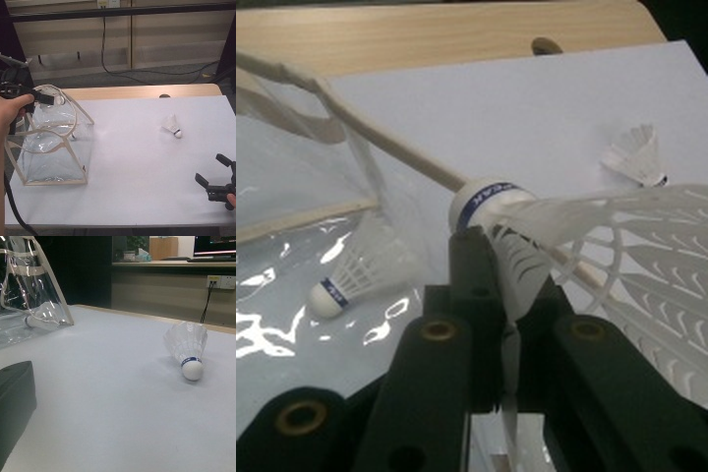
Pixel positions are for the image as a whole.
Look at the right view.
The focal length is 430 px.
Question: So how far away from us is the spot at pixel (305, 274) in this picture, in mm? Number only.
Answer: 316

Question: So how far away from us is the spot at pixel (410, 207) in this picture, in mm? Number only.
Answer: 372

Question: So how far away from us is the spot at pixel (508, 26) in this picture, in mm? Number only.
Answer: 540

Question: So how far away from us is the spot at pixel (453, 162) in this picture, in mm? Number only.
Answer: 407

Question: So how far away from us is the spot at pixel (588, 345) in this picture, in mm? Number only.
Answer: 68

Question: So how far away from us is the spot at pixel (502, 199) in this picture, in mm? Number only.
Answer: 147

